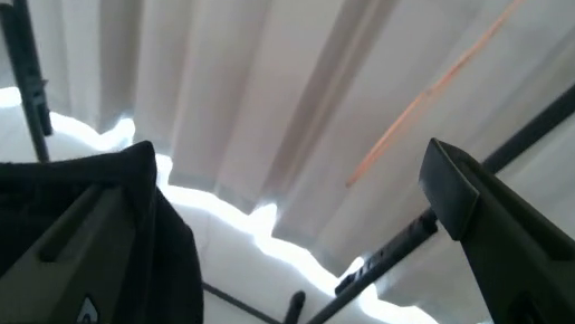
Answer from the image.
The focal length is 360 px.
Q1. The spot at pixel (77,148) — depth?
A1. 1168 millimetres

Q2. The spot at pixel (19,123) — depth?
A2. 1134 millimetres

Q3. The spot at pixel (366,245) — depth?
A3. 1128 millimetres

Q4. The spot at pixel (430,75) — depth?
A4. 777 millimetres

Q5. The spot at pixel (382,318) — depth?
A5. 1243 millimetres

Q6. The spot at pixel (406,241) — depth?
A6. 545 millimetres

